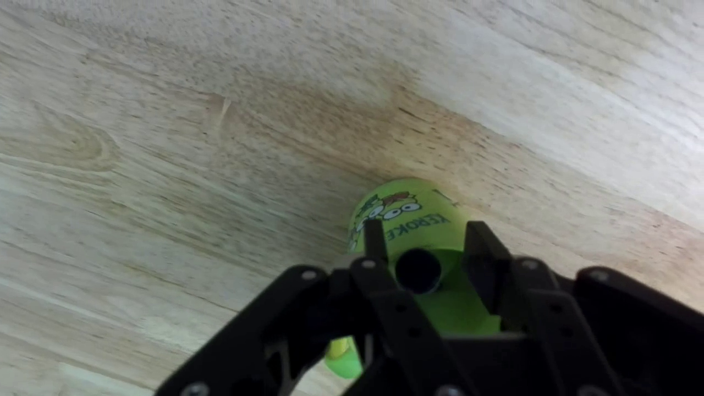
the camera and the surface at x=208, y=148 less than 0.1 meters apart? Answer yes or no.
no

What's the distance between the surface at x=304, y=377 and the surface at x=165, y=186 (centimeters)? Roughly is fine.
approx. 19 centimeters

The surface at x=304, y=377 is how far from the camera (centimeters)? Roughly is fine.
approx. 33 centimeters

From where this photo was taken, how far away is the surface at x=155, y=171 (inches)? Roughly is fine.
approx. 10 inches

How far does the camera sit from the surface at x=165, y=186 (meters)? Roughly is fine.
approx. 0.27 meters

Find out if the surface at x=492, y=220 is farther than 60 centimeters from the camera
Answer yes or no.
no

